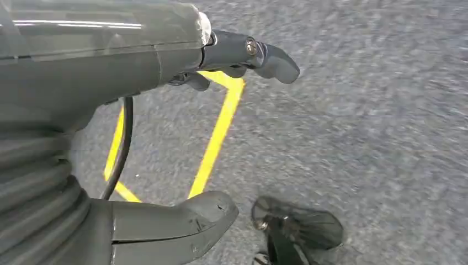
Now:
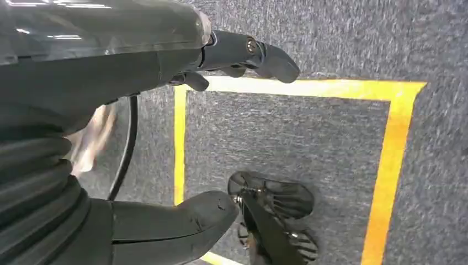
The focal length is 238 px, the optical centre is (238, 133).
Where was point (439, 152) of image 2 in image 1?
out of view
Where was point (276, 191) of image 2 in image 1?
[302, 219]
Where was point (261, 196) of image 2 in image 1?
[286, 224]
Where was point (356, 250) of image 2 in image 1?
out of view
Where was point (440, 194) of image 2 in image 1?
out of view
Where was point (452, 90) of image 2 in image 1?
out of view
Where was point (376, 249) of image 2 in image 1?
out of view
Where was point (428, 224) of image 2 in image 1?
out of view
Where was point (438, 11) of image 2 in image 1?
out of view
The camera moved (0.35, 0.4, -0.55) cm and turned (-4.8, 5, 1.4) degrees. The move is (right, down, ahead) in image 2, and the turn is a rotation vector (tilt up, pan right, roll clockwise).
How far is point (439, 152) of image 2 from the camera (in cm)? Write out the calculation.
Match in image 1: out of view, so can't triangulate
Depth by eye ≈ 21.7 cm
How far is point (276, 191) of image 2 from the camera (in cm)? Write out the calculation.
Match in image 1: (302, 219)
Lens distortion: small
Corrected for the turn = (302, 219) rotated by (4.8, -5, -1.4) degrees = (281, 194)
Disparity in x = 281 - 276 = 5 px, too small to triangulate
Depth by eye ≈ 28.1 cm
